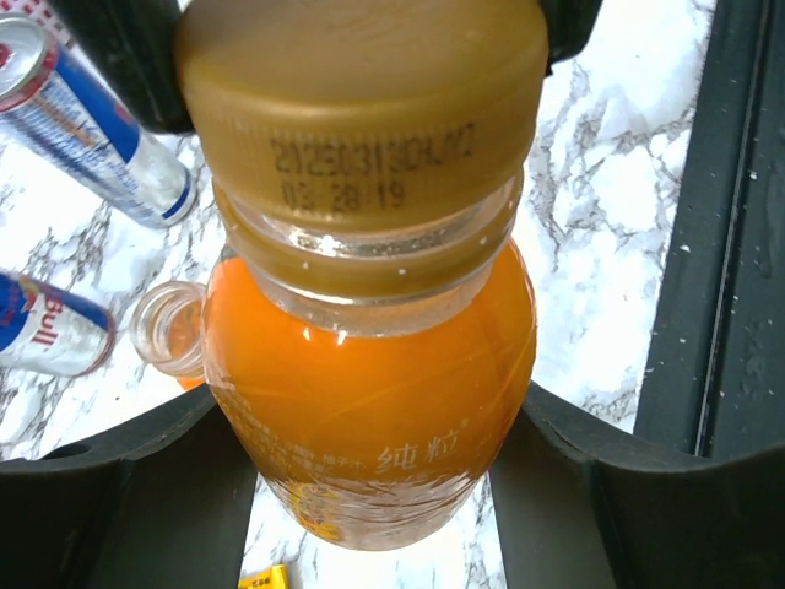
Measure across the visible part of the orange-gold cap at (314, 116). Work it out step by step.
Actual size ≈ 3.3 cm
Edge pixels: (191, 116), (535, 116)
Size in the image = 535 - 191 = 344 px
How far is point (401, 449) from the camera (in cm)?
7.0
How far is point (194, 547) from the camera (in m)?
0.089
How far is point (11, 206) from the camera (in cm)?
36.6
